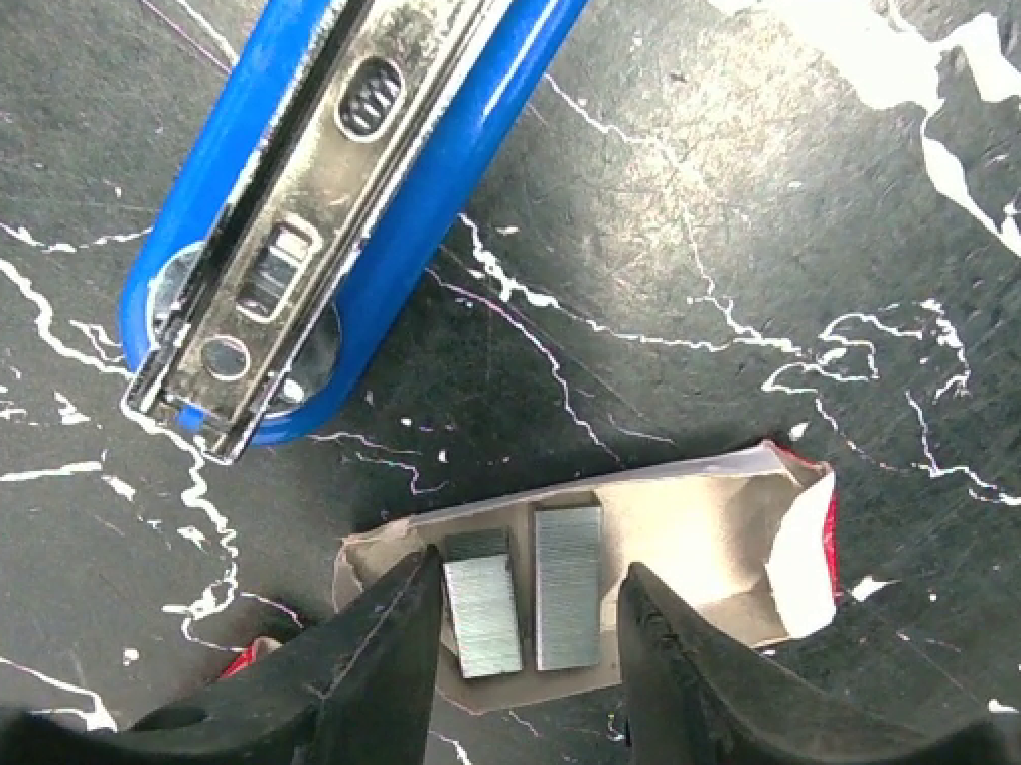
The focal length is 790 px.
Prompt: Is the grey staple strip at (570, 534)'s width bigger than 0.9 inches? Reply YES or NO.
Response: NO

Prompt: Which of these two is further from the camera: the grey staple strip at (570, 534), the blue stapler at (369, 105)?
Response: grey staple strip

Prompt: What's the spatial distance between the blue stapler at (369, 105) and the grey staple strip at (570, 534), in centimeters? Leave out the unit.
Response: 7.9

